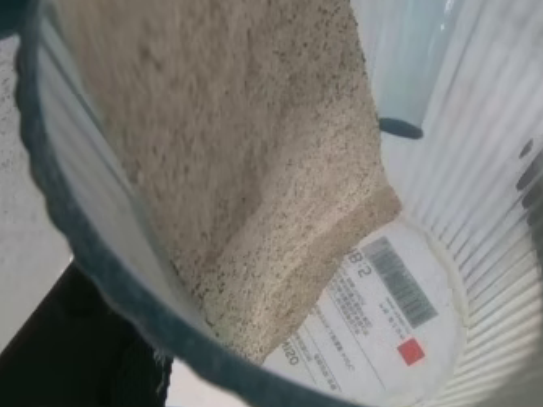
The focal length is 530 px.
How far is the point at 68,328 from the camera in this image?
0.081m

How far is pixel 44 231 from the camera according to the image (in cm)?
46.2

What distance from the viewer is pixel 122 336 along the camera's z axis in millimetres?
80

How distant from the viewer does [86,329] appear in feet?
0.265

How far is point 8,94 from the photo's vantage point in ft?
0.901

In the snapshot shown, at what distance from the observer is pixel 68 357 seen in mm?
77

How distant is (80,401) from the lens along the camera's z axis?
0.235 feet
